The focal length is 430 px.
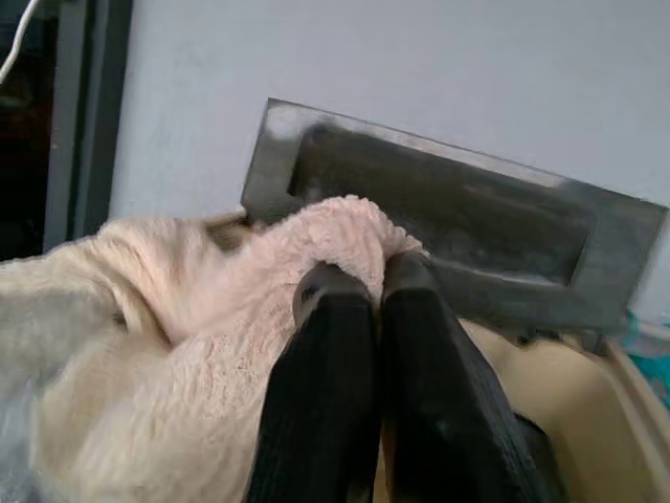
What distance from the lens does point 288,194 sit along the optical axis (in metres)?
0.493

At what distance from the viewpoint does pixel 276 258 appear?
0.099 meters

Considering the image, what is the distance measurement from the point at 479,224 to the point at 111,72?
553mm

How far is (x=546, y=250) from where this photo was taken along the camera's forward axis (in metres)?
0.418

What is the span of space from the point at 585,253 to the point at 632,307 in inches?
2.57

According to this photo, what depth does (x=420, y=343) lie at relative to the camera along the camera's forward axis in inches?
2.51

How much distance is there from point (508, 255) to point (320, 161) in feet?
0.732

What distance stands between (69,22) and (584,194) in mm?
674

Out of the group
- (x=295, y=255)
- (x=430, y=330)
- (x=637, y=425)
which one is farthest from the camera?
(x=637, y=425)

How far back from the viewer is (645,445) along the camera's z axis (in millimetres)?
323

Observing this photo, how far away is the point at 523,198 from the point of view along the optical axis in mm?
426

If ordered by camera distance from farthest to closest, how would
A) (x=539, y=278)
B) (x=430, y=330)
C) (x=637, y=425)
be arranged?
1. (x=539, y=278)
2. (x=637, y=425)
3. (x=430, y=330)

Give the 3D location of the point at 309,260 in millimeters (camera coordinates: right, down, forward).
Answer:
(-6, 3, 94)

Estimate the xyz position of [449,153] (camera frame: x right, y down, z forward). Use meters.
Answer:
(0.121, -0.100, 0.448)

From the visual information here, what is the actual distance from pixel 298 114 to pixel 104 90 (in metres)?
0.332

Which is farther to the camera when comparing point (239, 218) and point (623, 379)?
point (239, 218)

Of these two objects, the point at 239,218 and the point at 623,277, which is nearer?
the point at 623,277

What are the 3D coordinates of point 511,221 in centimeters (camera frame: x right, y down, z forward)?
(17.8, -2.7, 42.9)

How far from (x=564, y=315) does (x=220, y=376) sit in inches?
16.23

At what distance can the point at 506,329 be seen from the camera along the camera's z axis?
43.5cm

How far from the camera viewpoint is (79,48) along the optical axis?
588mm

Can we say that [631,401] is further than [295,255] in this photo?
Yes

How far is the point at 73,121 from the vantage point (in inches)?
25.11
